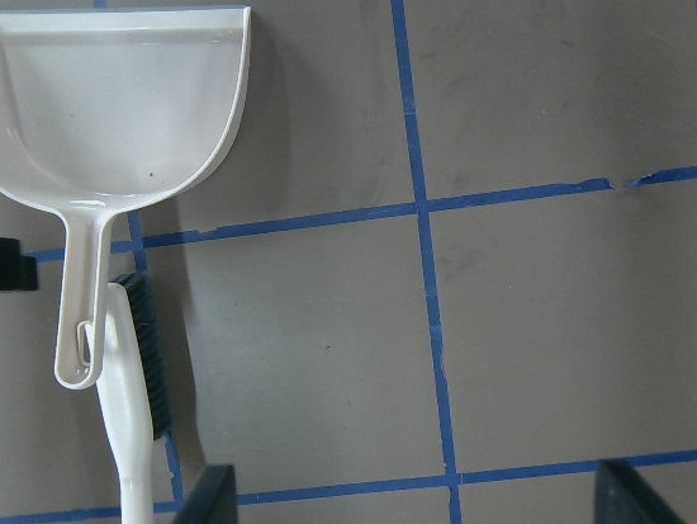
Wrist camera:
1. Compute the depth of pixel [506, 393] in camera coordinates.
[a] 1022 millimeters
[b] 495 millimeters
[b] 495 millimeters
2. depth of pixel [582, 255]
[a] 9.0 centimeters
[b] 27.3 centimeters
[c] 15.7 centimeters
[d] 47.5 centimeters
[d] 47.5 centimeters
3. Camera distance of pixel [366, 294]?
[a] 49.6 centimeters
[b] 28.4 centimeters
[a] 49.6 centimeters
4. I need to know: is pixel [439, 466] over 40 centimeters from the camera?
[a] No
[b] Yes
[b] Yes
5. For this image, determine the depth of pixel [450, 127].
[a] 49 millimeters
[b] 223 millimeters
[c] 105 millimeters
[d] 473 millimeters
[d] 473 millimeters
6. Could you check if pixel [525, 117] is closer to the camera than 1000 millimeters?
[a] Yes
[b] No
[a] Yes
